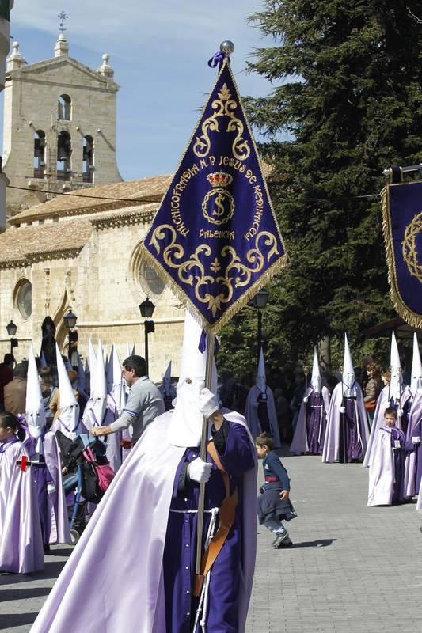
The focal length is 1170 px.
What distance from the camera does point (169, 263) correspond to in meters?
6.17

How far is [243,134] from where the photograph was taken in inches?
246

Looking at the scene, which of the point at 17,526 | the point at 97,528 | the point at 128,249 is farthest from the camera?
the point at 128,249

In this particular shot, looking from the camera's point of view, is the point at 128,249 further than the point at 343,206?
Yes

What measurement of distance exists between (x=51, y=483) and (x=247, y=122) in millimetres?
6028

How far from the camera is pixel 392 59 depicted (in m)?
28.6

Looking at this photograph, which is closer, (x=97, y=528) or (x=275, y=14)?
(x=97, y=528)

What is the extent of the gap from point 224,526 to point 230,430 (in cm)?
50

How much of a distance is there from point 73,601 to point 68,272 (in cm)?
4128

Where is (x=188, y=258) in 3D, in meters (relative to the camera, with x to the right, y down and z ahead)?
(-0.12, -0.31, 6.18)

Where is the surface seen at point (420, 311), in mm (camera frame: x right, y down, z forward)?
(2028, -50, 11383)

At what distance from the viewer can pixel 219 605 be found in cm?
588

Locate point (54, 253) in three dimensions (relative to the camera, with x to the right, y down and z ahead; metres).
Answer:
(-6.41, -2.57, 47.94)

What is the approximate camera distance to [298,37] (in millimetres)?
29859

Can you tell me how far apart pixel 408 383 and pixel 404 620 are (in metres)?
17.1

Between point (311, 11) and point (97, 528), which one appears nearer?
point (97, 528)

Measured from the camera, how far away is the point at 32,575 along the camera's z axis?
34.1 ft

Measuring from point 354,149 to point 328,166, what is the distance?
4.35 feet

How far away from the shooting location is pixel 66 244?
47.8 m

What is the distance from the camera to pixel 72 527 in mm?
12039

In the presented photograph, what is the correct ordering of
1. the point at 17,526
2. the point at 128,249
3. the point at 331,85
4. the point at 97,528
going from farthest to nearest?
the point at 128,249 → the point at 331,85 → the point at 17,526 → the point at 97,528

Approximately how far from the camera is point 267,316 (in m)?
31.0

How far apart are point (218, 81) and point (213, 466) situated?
2.02 metres
